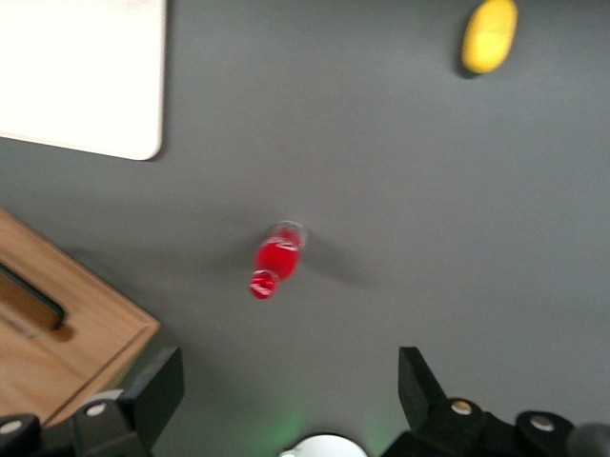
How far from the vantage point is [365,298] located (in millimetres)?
603

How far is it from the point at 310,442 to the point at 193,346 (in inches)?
11.17

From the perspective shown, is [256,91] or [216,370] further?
[216,370]

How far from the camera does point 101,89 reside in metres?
0.54

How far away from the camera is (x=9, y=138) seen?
0.57 meters

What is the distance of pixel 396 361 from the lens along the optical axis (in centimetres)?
63.2

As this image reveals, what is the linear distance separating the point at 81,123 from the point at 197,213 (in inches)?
8.63

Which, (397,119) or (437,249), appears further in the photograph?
(437,249)

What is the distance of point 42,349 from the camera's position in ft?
1.55

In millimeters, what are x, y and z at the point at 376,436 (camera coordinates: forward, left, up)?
(685, -125, -391)

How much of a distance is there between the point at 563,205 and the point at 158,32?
2.070ft

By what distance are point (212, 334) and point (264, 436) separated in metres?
0.24

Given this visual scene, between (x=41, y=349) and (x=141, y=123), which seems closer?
(x=41, y=349)

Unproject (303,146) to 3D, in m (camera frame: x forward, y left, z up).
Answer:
(0.540, 0.009, 0.122)

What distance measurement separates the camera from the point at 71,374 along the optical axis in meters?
0.47

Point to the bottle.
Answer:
(274, 258)

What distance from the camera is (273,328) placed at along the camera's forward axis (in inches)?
24.99

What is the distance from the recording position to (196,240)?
598 millimetres
